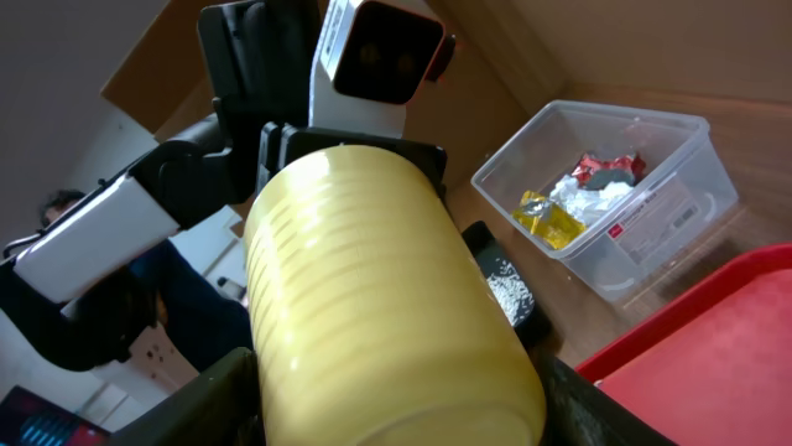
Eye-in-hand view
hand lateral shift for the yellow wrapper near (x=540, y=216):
18 centimeters right
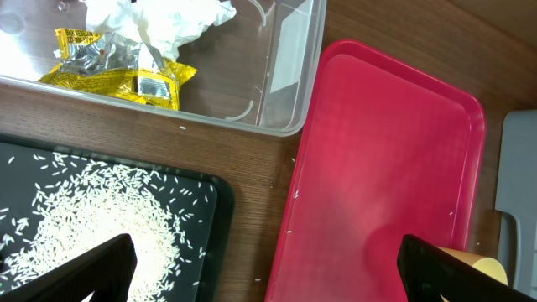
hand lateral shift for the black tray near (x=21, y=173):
22 centimeters left
